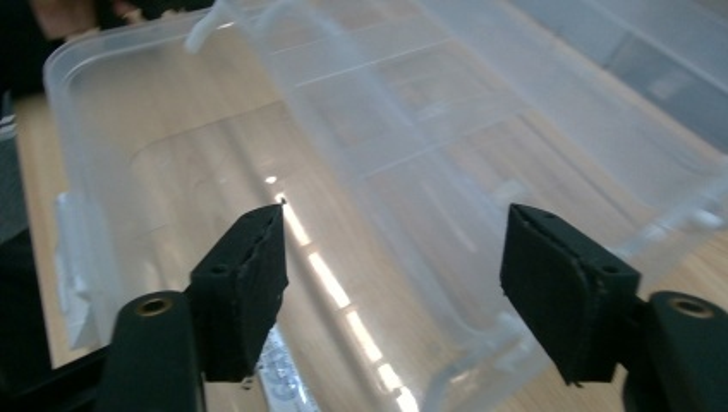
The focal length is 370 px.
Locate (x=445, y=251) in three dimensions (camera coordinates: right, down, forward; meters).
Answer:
(0.066, 0.037, 0.301)

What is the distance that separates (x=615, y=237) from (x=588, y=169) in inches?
3.02

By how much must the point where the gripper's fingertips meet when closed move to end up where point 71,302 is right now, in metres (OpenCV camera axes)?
(-0.154, 0.042, 0.071)

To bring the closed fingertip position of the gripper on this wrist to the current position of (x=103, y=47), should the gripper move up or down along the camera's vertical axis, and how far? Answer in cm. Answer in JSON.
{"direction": "up", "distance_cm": 12.0}

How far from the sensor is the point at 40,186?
12.12 inches

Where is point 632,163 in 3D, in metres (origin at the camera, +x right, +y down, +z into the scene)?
(0.271, -0.042, 0.373)

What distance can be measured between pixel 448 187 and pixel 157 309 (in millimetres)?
294

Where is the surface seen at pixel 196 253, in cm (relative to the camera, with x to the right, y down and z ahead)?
(-12.8, 3.6, 28.5)

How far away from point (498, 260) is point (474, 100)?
0.192 m

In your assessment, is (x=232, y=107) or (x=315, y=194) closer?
(x=315, y=194)

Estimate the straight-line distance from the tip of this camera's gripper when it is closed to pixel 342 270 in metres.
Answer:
0.181

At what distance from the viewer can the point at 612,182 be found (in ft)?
1.169

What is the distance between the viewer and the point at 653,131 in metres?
0.403

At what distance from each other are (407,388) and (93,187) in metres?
0.226

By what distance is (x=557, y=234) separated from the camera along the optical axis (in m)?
0.085

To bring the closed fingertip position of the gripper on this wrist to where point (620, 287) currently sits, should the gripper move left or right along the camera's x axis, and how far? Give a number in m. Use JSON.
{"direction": "right", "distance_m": 0.039}

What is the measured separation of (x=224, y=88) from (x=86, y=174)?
209 mm

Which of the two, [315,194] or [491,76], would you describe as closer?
[315,194]

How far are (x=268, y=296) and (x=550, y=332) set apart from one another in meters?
0.064

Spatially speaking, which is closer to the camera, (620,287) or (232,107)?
(620,287)

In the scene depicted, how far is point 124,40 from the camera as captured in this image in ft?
0.892

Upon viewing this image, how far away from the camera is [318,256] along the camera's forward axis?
0.955ft

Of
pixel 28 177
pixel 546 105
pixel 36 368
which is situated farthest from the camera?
pixel 546 105

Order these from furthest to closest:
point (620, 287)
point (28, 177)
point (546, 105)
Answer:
1. point (546, 105)
2. point (28, 177)
3. point (620, 287)

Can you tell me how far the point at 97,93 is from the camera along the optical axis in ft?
0.992

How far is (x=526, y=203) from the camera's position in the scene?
13.19 inches

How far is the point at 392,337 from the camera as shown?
0.857 feet
